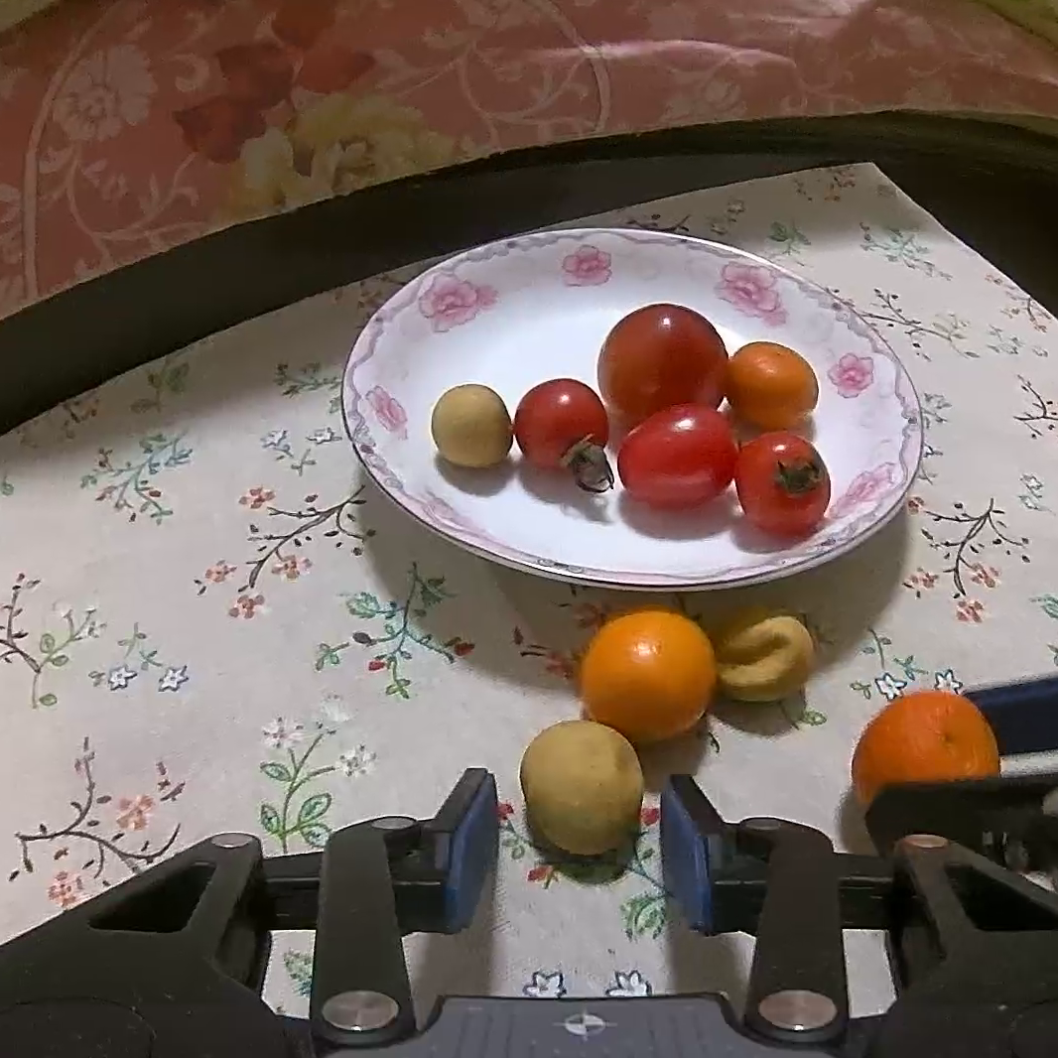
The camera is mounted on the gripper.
Should the wrinkled yellow fruit @ (765, 654) be moved right or left so that it lands in the horizontal middle of the photo? Format: JSON
Answer: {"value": "left"}
In image coordinates, must the larger orange @ (648, 674) move up or down to reach the white plate @ (487, 292)? Format: JSON
Answer: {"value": "up"}
The white plate @ (487, 292) is the destination. Which way should the larger orange @ (648, 674) be pushed: left or right? Format: JSON
Answer: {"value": "left"}
What should the robot do to move the pale yellow fruit @ (582, 785) to where the larger orange @ (648, 674) is? Give the distances along the camera's left/right, up/down and forward/back. Report lengths in cm. Count right and down and forward as positive. Format: JSON
Answer: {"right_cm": 1.5, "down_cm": -2.3, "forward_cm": 1.2}
Assuming the white plate @ (487, 292) stays put, should the wrinkled yellow fruit @ (765, 654) be carried down or up in the picture to reach it? Format: JSON
Answer: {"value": "up"}
is the larger orange @ (648, 674) farther from the camera than the white plate @ (487, 292) or closer? one word please
Format: JSON
Answer: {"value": "closer"}
Does the pale yellow fruit @ (582, 785) exceed the width that fits between gripper fingers opened to 1 cm? Format: JSON
Answer: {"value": true}
